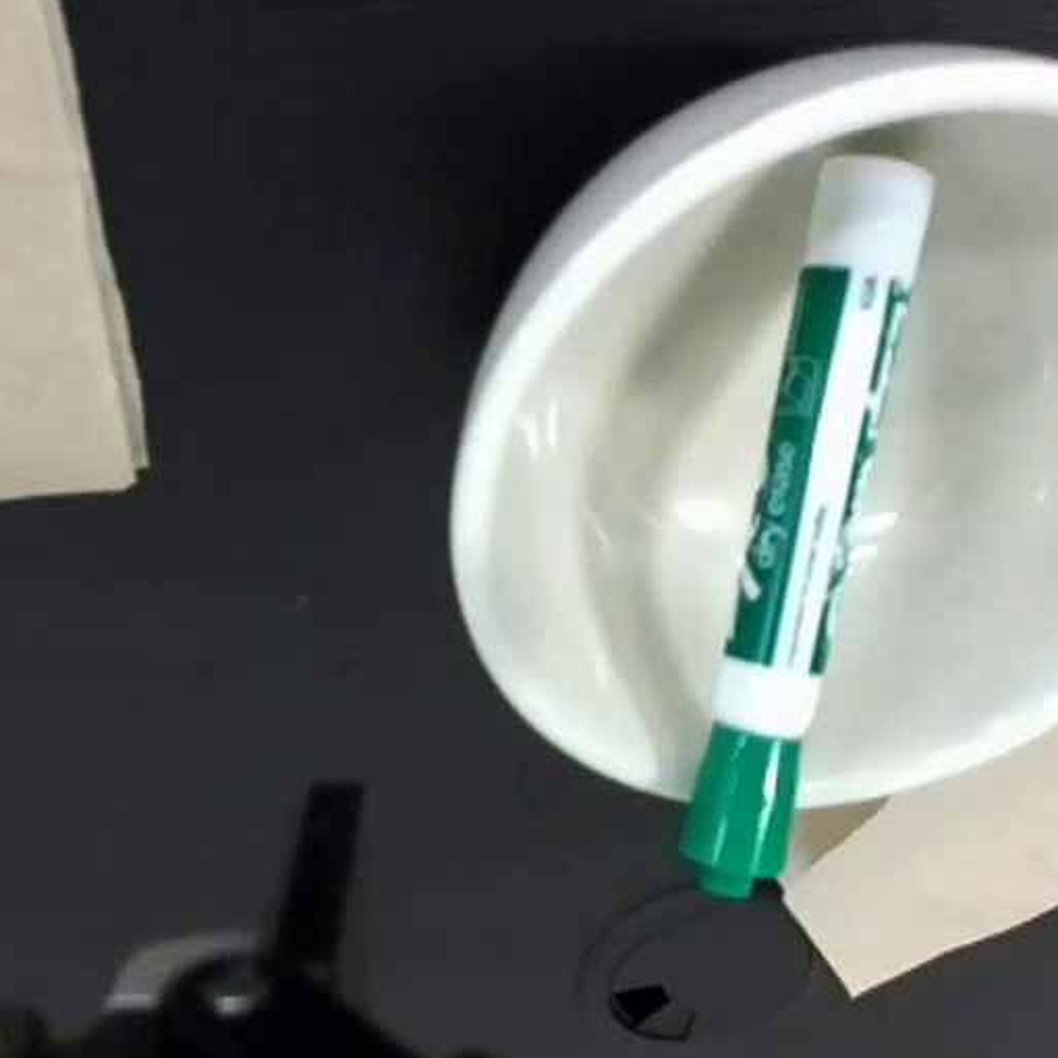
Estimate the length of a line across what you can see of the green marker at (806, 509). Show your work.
Real size ≈ 11.6 cm
Endpoints: (724, 895), (882, 159)
Size in the image = √((882 - 724)² + (895 - 159)²) = 753 px
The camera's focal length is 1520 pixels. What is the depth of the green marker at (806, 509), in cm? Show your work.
Depth = focal length · real size / size in the image = 1520 · 11.6 / 753 = 23.4 cm
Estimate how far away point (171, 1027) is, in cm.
11.1
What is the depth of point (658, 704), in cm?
25.6
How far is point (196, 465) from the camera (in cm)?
27.6
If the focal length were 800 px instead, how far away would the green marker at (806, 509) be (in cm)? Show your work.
Depth = focal length · real size / size in the image = 800 · 11.6 / 753 = 12.3 cm
